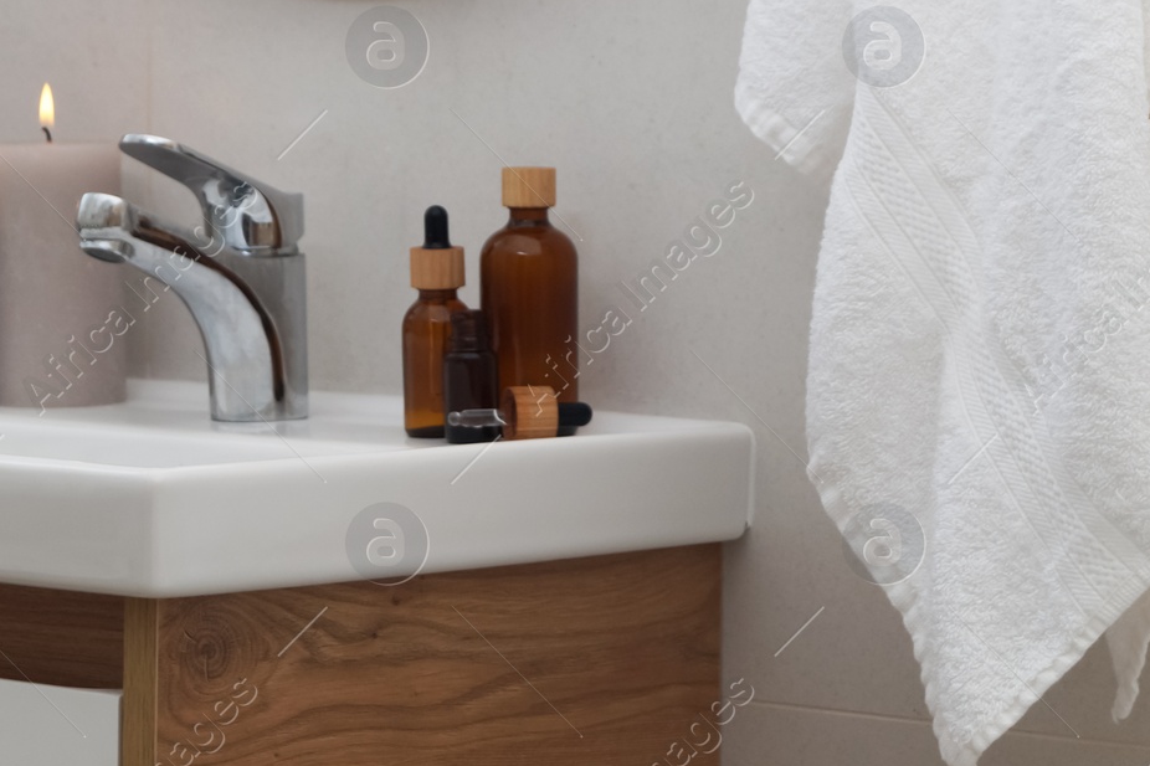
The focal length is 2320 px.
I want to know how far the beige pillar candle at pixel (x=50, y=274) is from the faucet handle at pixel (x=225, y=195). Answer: 118 millimeters
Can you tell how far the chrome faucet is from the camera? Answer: 1068 millimeters
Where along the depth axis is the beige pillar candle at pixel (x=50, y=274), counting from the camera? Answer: 1141 millimeters
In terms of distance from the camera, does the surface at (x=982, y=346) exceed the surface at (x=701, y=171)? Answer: nope
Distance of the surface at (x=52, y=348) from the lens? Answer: 1146 millimeters
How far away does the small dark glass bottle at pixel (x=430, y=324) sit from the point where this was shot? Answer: 1016 millimeters
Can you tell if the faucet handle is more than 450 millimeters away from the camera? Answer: yep
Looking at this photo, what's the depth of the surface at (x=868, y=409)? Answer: 928 millimeters
